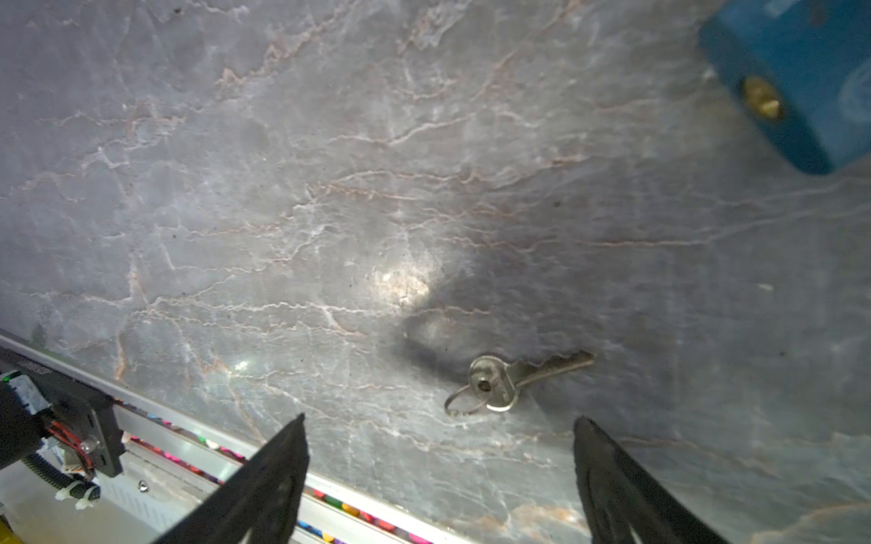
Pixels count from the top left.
fingertip-to-blue padlock seen at (787, 51) lateral offset (inches; count right as positive):
2.5
the blue padlock seen at (787, 51) distance to camera (inches):
2.2
